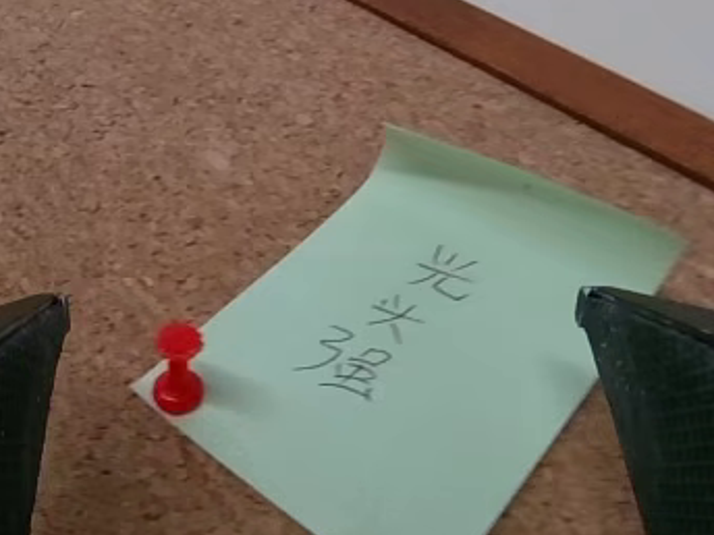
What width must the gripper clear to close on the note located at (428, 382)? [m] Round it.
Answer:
0.05 m wide.
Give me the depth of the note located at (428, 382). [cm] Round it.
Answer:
Depth: 12 cm.
